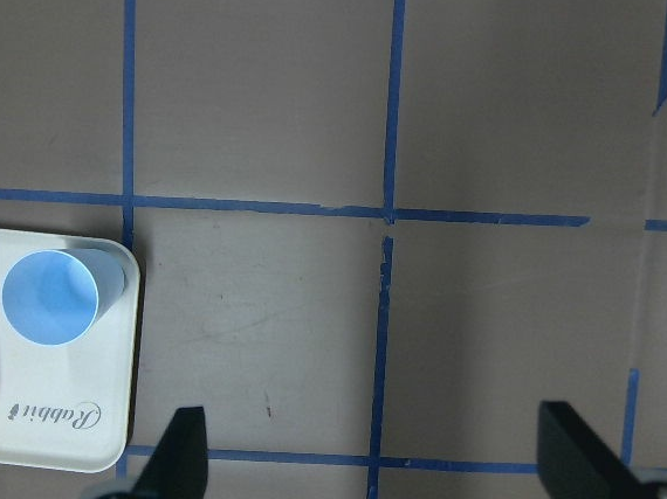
What distance lies between the cup @ 57,291 and the tips of the gripper?
(a) 0.409 metres (b) 0.888 metres (c) 0.188 metres
-> (a)
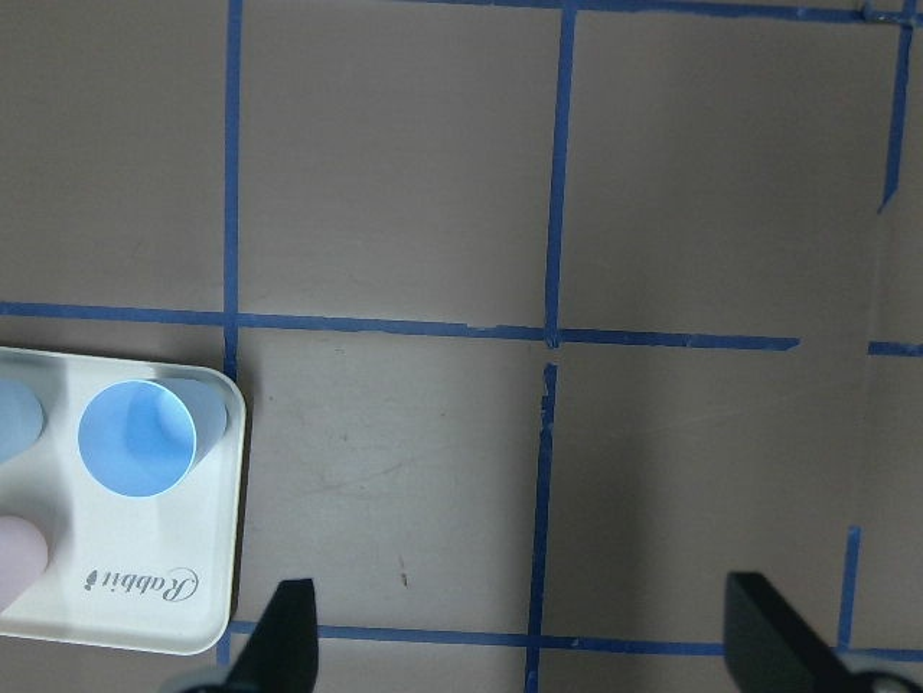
What distance lies between the cup @ 146,432 and the tips of the gripper?
(a) 0.239 metres (b) 0.405 metres
-> (b)
